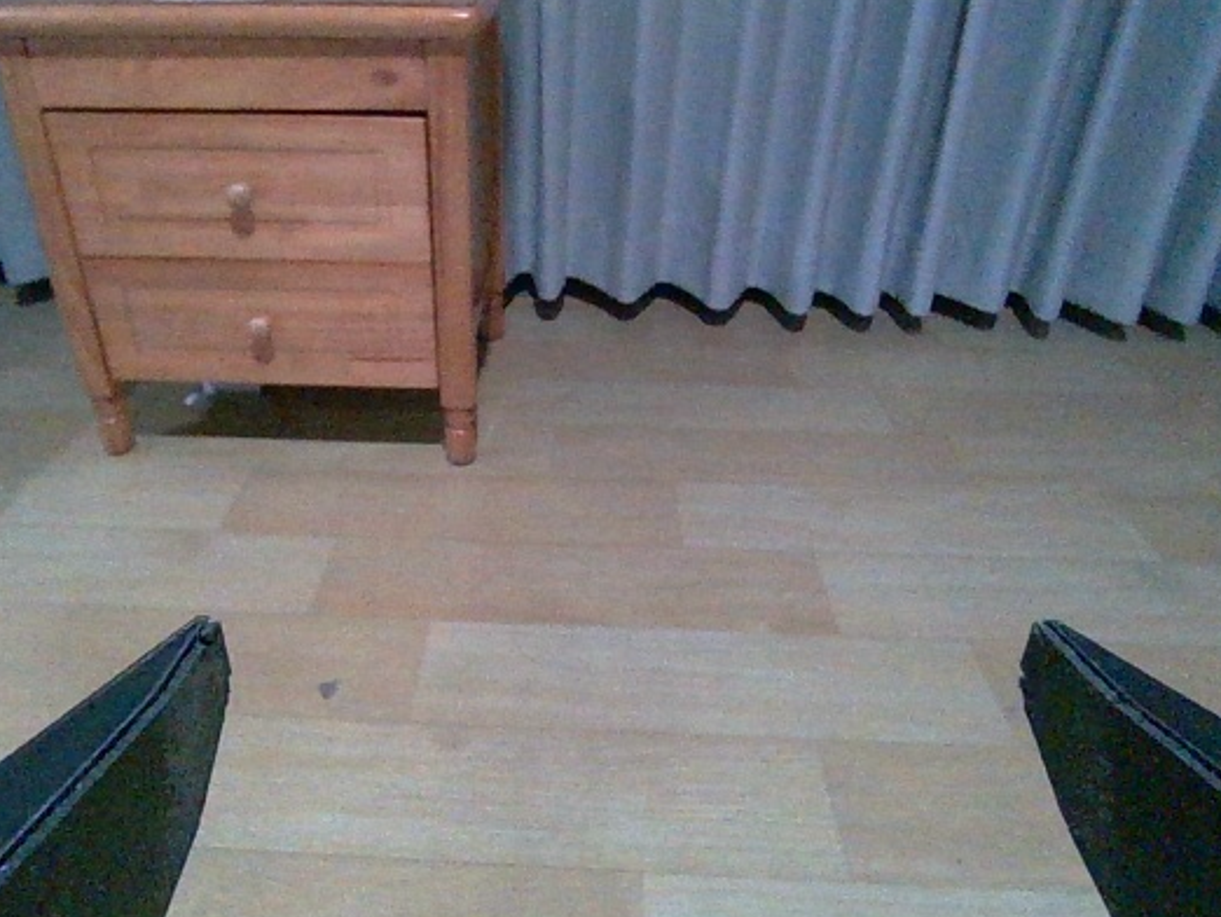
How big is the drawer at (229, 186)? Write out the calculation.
Real size ~ 36.6 cm
Opposite edges: (63, 183), (427, 190)
Size in the image = sqrt((427 - 63)**2 + (190 - 183)**2) = 364 px
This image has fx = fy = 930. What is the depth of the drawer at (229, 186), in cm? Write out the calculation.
Distance = focal length * real size / size in the image = 930 * 36.6 / 364 = 93.5 cm
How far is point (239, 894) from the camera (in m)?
0.637
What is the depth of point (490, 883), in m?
0.646
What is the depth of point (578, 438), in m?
1.161
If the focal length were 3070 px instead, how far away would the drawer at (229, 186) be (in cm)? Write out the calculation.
Distance = focal length * real size / size in the image = 3070 * 36.6 / 364 = 308.7 cm
